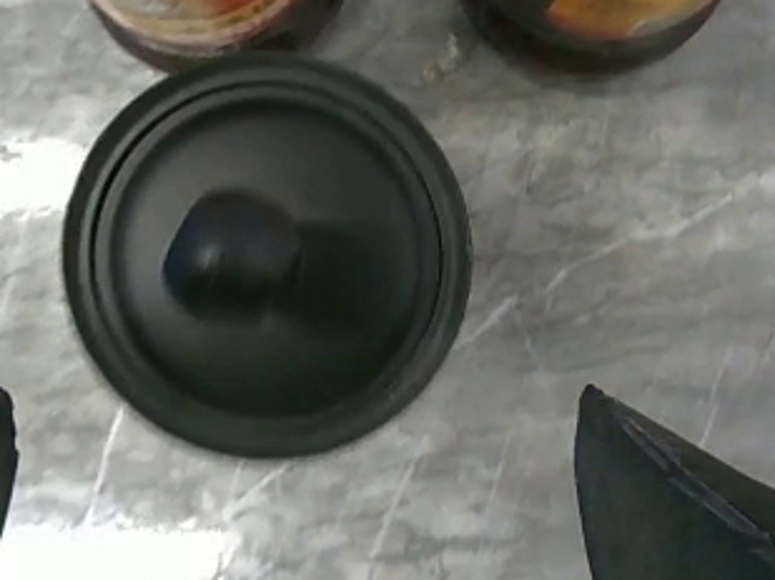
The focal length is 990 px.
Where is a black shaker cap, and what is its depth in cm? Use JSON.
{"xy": [267, 257], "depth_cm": 10.7}
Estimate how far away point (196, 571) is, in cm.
25.9
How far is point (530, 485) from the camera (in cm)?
25.4
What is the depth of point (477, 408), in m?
0.25
